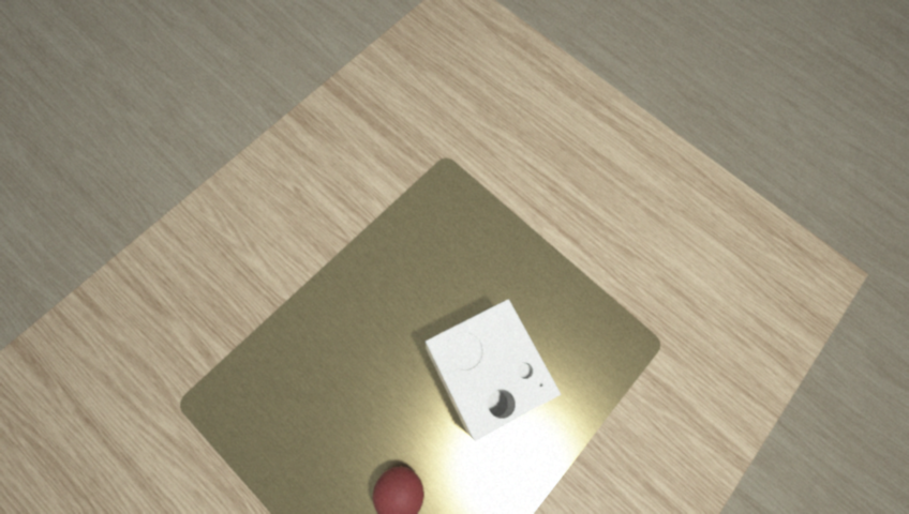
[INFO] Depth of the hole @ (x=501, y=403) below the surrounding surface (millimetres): 49
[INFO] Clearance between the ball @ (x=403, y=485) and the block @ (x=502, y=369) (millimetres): 65
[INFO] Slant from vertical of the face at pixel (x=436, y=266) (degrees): 90
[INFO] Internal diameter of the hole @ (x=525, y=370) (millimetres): 17
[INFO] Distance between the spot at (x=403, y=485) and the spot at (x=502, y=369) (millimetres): 148
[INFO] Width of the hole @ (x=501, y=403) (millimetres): 28
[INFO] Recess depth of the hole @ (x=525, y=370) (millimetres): 12
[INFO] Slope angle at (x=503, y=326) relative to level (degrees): 0
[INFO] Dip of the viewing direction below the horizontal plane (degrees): 73
